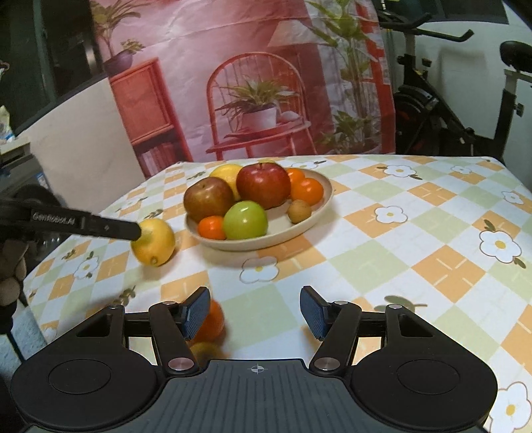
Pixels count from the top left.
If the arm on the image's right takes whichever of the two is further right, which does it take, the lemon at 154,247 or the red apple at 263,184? the red apple
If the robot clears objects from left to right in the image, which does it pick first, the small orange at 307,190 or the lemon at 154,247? the lemon
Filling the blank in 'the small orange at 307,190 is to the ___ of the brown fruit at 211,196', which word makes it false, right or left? left
